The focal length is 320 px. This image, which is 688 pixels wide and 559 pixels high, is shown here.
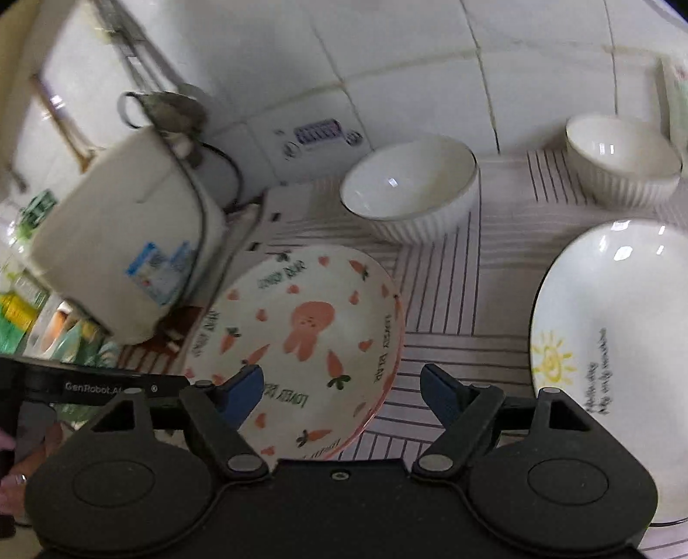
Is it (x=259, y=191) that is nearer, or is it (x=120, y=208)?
(x=120, y=208)

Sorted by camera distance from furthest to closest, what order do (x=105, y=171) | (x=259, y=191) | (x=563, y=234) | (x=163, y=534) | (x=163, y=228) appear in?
(x=259, y=191) → (x=163, y=228) → (x=105, y=171) → (x=563, y=234) → (x=163, y=534)

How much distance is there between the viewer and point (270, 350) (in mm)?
266

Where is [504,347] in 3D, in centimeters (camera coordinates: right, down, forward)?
(10.5, 4.3, 18.9)

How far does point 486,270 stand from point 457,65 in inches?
8.16

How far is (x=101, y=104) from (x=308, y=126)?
374mm

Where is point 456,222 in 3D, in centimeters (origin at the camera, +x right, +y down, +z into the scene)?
(8.7, -4.5, 23.9)

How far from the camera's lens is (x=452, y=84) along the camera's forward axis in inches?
10.83

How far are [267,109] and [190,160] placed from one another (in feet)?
0.41

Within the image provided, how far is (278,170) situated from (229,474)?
43.8 cm

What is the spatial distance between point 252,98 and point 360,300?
291 millimetres

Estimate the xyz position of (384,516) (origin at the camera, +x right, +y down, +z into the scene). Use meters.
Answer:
(0.007, 0.039, 0.042)

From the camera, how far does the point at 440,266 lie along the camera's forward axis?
0.25 m

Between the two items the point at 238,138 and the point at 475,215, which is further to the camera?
the point at 238,138

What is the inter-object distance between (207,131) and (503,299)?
0.43 meters

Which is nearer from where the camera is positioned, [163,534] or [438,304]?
[163,534]

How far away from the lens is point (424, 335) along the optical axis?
0.22m

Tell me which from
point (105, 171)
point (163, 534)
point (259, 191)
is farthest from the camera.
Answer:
point (259, 191)

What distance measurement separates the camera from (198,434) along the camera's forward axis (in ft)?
0.21

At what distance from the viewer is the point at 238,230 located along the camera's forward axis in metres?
0.43

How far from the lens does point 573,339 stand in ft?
0.51

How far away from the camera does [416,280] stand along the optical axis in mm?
254

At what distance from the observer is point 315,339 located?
254 millimetres
